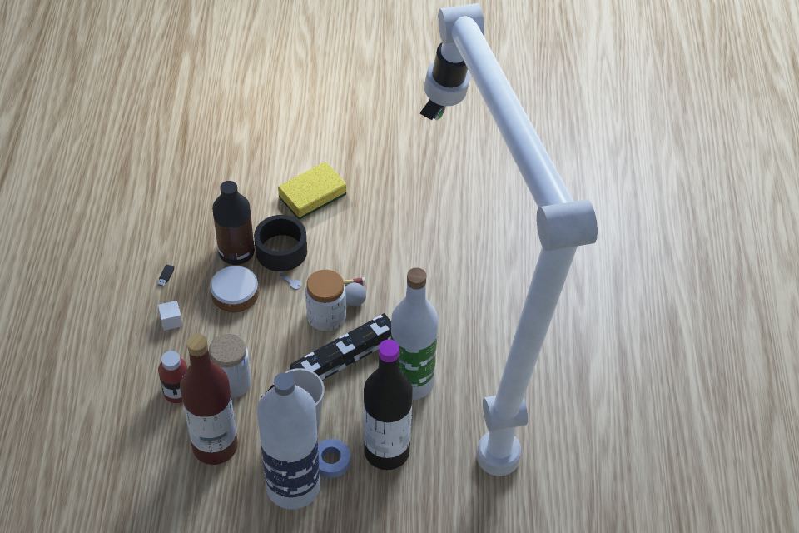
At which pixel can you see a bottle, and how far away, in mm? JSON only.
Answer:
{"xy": [208, 405], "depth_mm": 2132}

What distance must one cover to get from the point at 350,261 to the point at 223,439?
46.6 cm

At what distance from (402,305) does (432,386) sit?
22.3cm

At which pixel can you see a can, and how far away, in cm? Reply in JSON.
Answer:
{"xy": [234, 289], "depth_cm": 245.0}

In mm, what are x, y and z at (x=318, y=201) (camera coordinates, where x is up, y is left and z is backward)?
(123, 152, -2591)

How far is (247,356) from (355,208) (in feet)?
1.449

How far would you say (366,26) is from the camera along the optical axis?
9.585 feet

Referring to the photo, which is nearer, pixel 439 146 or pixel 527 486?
pixel 527 486

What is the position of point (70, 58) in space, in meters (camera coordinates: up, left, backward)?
(0.428, 0.678, -2.847)

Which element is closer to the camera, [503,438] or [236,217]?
[503,438]

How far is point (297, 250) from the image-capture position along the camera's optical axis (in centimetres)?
249.2

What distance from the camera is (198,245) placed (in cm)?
255.4

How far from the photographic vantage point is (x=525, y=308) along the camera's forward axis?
183.4cm

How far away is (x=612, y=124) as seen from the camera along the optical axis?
2.759 metres

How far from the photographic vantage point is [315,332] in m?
2.439

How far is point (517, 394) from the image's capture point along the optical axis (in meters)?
2.059

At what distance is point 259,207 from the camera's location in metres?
2.612

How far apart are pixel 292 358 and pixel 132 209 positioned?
1.509 ft

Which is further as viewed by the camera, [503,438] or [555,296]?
[503,438]
